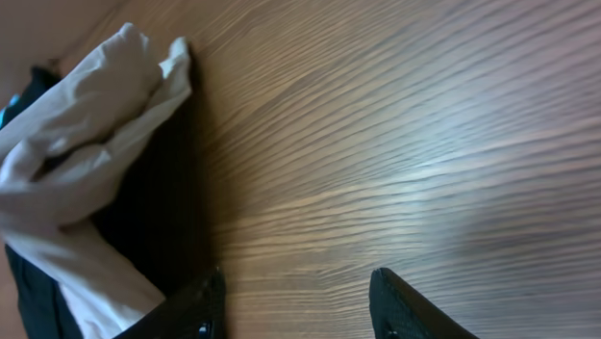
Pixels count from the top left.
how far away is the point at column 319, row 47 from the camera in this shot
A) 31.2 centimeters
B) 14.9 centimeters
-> A) 31.2 centimeters
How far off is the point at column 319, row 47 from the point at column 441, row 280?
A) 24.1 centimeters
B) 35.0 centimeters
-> A) 24.1 centimeters
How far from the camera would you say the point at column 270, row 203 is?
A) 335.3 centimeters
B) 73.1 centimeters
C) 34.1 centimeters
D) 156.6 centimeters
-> C) 34.1 centimeters
